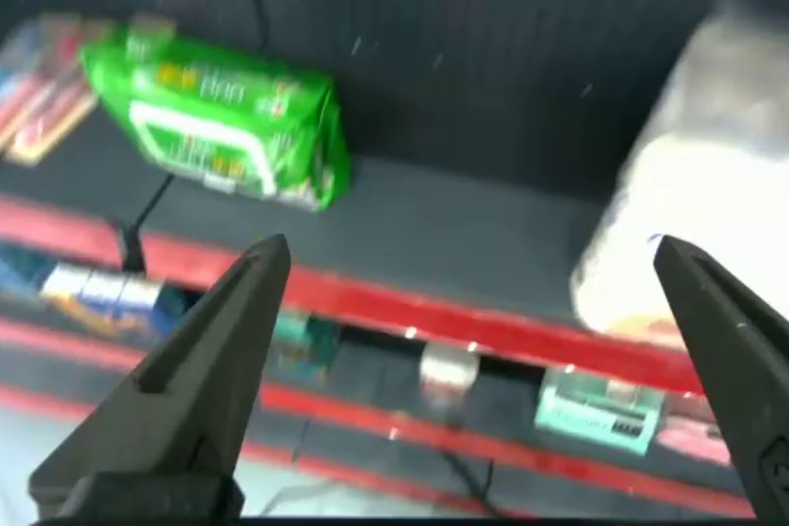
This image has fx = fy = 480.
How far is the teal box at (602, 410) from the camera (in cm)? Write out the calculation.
Physical span ≈ 17.4 cm
Endpoints: (541, 395), (656, 424)
Apparent span = √((656 - 541)² + (424 - 395)²) = 119 px
Distance from the camera = focal length · physical span / apparent span = 480 · 17.4 / 119 = 70.2 cm
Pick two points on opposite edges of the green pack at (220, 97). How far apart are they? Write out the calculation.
Physical span ≈ 11.1 cm
Endpoints: (197, 179), (233, 52)
Apparent span = √((233 - 197)² + (179 - 52)²) = 132 px
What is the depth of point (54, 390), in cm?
100.7
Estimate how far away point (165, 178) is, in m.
0.431
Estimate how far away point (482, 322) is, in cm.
39.0
